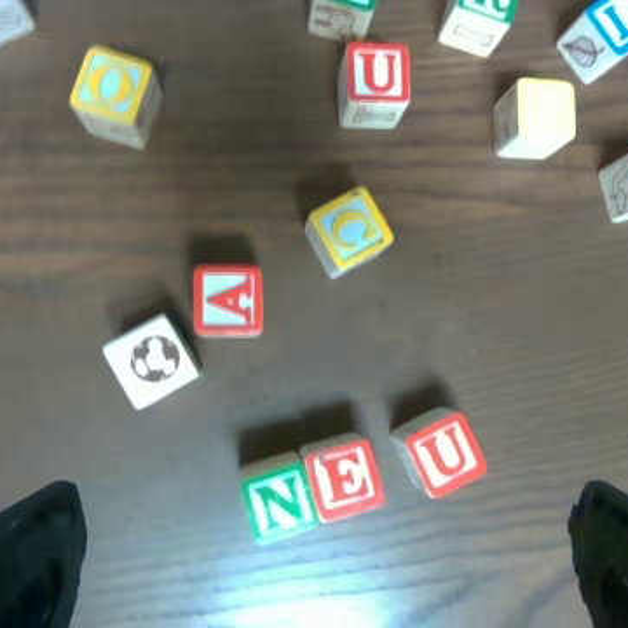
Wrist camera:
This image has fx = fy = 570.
how far ahead along the gripper direction is the yellow-faced cube at pixel column 348, row 232
I need it in cm.
17.7
The yellow-faced cube at pixel column 348, row 232 is on the left or the right of the end effector?
right
